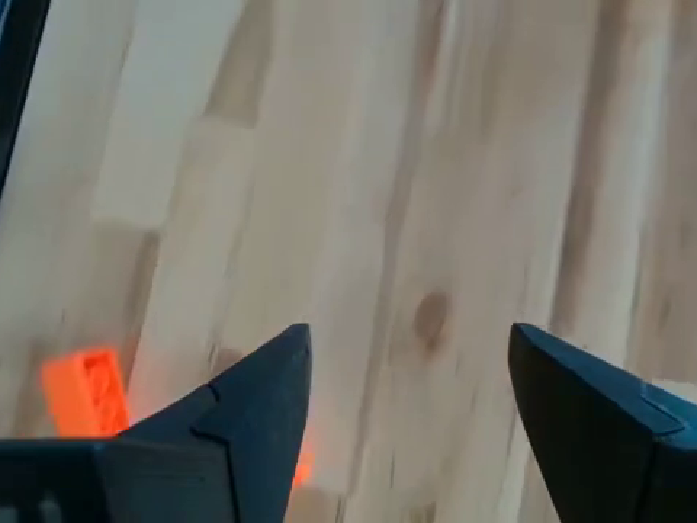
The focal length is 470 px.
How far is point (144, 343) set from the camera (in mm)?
263

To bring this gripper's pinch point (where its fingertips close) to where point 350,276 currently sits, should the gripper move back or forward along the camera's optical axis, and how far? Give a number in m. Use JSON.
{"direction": "forward", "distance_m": 0.154}

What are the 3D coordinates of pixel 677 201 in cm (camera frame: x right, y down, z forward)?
(18.9, -3.5, 25.9)

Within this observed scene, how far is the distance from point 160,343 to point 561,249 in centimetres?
22.9

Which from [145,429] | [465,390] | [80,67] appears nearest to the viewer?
[145,429]

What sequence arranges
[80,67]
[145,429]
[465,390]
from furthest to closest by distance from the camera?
[80,67] > [465,390] > [145,429]

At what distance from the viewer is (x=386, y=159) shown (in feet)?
0.875

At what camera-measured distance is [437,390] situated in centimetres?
25.6

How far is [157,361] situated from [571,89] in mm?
281

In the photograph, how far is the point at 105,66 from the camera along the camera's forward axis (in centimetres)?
27.6

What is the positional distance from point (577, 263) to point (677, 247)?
2.32 inches

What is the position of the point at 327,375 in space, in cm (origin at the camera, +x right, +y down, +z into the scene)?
(-1.1, 6.2, 25.8)

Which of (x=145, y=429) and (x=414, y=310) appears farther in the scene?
(x=414, y=310)

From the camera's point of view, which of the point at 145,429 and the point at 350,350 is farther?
the point at 350,350

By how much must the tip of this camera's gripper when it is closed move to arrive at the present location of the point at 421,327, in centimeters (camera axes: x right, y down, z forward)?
(2.5, 1.8, 15.0)

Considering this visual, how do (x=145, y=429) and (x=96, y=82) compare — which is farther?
(x=96, y=82)

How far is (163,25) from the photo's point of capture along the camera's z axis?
0.908 feet

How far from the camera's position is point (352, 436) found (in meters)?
0.256

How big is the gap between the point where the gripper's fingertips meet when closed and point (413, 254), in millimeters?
157

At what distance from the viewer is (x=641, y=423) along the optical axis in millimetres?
61

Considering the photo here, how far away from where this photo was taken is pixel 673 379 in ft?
0.825

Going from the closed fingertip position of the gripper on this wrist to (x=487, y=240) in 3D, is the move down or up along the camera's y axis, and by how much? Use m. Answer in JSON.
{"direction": "up", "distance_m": 0.031}

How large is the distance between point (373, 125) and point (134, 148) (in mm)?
137

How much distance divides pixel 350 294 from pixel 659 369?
0.582 feet

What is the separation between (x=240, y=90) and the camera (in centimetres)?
27.2

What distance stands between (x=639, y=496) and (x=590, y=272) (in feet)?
0.725

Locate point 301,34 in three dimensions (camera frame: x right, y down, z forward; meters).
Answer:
(-0.027, -0.132, 0.274)
